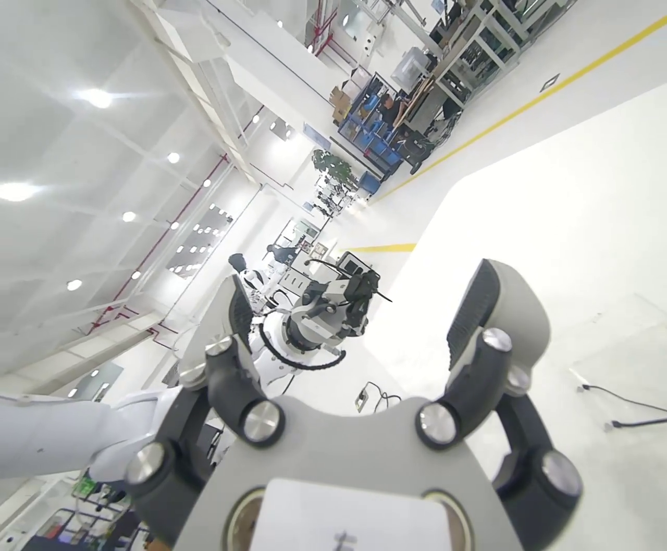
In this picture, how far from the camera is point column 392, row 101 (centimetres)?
394.3 centimetres from the camera.
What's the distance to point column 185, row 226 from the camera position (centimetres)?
Depth: 610.2 centimetres.
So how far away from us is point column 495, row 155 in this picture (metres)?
Somewhere near 2.022 metres.
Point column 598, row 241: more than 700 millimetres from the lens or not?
no
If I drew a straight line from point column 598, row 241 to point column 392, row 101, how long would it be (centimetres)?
My estimate is 452.0 centimetres.
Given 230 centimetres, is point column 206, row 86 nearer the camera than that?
no
